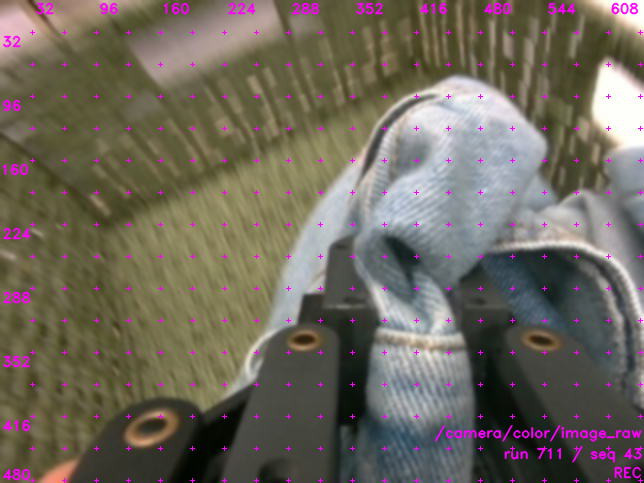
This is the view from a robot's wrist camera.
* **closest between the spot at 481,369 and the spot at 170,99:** the spot at 481,369
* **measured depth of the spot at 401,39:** 0.285 m
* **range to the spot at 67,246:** 0.250 m
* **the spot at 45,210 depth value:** 0.247 m
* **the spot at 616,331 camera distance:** 0.088 m
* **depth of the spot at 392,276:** 0.085 m
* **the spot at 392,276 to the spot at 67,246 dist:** 0.225 m
